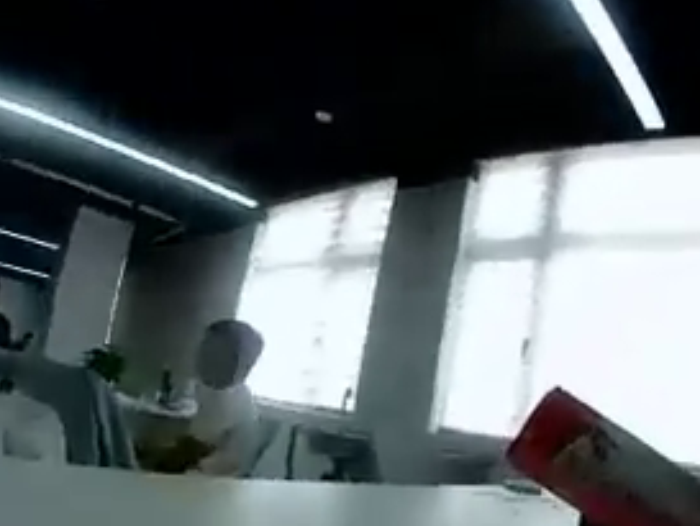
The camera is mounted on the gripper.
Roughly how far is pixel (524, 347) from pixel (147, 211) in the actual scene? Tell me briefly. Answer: 4.46 m
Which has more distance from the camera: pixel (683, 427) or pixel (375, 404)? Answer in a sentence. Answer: The more distant is pixel (375, 404).
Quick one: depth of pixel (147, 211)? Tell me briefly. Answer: 5.76 m, roughly.
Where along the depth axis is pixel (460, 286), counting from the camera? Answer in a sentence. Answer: I'd estimate 3.31 m.
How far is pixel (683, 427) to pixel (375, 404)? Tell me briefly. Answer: approx 1.92 m
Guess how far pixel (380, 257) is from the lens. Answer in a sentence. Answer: I'd estimate 3.87 m.
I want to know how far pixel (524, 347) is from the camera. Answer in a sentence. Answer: The depth is 2.86 m.
